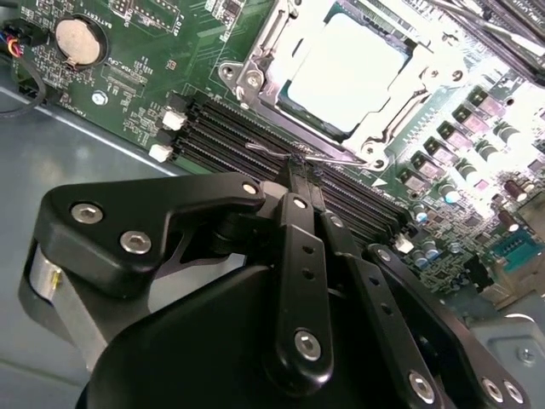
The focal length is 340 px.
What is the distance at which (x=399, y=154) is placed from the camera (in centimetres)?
18.4

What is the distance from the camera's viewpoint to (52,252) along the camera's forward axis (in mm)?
69

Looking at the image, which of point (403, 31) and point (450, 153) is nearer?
point (403, 31)

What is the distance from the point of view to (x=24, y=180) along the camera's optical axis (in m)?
0.166

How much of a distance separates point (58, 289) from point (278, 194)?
79mm

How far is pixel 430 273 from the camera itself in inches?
9.23

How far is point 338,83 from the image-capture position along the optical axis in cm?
15.6

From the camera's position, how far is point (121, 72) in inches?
6.57

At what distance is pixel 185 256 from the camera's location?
0.333 ft

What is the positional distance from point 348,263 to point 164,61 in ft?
0.430

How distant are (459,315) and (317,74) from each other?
18.3cm

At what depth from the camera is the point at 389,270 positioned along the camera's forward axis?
0.362 ft

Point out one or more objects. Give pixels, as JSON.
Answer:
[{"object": "thin springy wire locking lever", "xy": [257, 146]}]

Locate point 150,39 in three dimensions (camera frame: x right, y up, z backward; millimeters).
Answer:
(-57, 77, -158)

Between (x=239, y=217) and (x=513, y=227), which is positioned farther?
(x=513, y=227)

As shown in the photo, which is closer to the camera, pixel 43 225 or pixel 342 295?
pixel 43 225

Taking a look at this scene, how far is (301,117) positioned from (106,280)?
0.130m

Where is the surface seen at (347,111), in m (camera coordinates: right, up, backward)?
(0.037, 0.044, -0.164)
